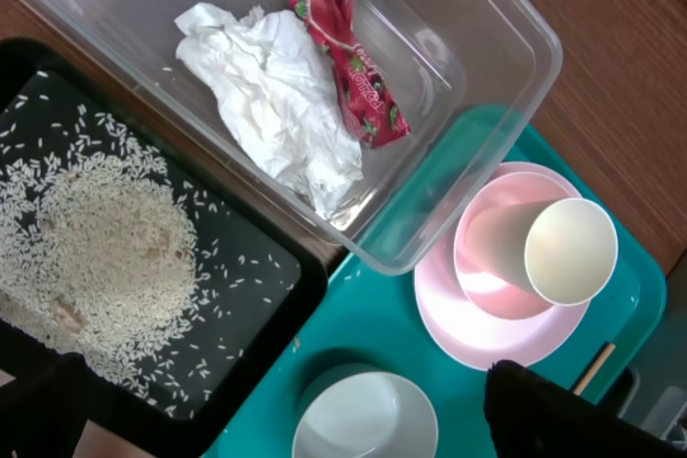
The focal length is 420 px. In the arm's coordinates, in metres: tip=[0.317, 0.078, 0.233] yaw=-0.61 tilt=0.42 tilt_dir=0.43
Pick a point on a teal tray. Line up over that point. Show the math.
Teal tray: at (363, 326)
Spot straight below the gripper: (221, 244)
Offset right in the image ≈ 0.121 m
Offset up in the image ≈ -0.074 m
Image right, in the arm's axes = (cos(yaw), sin(yaw)) = (cos(-0.61), sin(-0.61)) = (0.820, -0.573)
Image up, in the arm's axes = (-sin(yaw), cos(yaw)) = (0.573, 0.820)
Move = offset right × image right + offset up × image up = 0.121 × (0.820, -0.573) + (-0.074) × (0.573, 0.820) = (0.057, -0.130) m
Goal = tip + move = (0.317, 0.078) + (0.057, -0.130) = (0.374, -0.052) m
Distance to move = √(0.057² + (-0.130)²) = 0.142 m
Lined up already (within 0.02 m)? 0.142 ≥ 0.02, so no
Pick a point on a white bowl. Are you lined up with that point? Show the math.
White bowl: at (369, 415)
Spot straight below the gripper: (221, 244)
Offset right in the image ≈ 0.128 m
Offset up in the image ≈ -0.155 m
Image right, in the arm's axes = (cos(yaw), sin(yaw)) = (cos(-0.61), sin(-0.61)) = (0.820, -0.573)
Image up, in the arm's axes = (-sin(yaw), cos(yaw)) = (0.573, 0.820)
Move = offset right × image right + offset up × image up = 0.128 × (0.820, -0.573) + (-0.155) × (0.573, 0.820) = (0.016, -0.200) m
Goal = tip + move = (0.317, 0.078) + (0.016, -0.200) = (0.333, -0.122) m
Distance to move = √(0.016² + (-0.200)²) = 0.201 m
Lined up (within 0.02 m)? 0.201 ≥ 0.02, so no
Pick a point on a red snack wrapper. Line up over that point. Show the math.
Red snack wrapper: at (372, 115)
Spot straight below the gripper: (221, 244)
Offset right in the image ≈ 0.101 m
Offset up in the image ≈ 0.096 m
Image right, in the arm's axes = (cos(yaw), sin(yaw)) = (cos(-0.61), sin(-0.61)) = (0.820, -0.573)
Image up, in the arm's axes = (-sin(yaw), cos(yaw)) = (0.573, 0.820)
Move = offset right × image right + offset up × image up = 0.101 × (0.820, -0.573) + 0.096 × (0.573, 0.820) = (0.138, 0.021) m
Goal = tip + move = (0.317, 0.078) + (0.138, 0.021) = (0.455, 0.099) m
Distance to move = √(0.138² + 0.021²) = 0.140 m
Lined up already (within 0.02 m)? 0.140 ≥ 0.02, so no
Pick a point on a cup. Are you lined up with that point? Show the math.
Cup: at (519, 243)
Spot straight below the gripper: (221, 244)
Offset right in the image ≈ 0.195 m
Offset up in the image ≈ 0.008 m
Image right, in the arm's axes = (cos(yaw), sin(yaw)) = (cos(-0.61), sin(-0.61)) = (0.820, -0.573)
Image up, in the arm's axes = (-sin(yaw), cos(yaw)) = (0.573, 0.820)
Move = offset right × image right + offset up × image up = 0.195 × (0.820, -0.573) + 0.008 × (0.573, 0.820) = (0.164, -0.105) m
Goal = tip + move = (0.317, 0.078) + (0.164, -0.105) = (0.481, -0.027) m
Distance to move = √(0.164² + (-0.105)²) = 0.195 m
Lined up (within 0.02 m)? 0.195 ≥ 0.02, so no
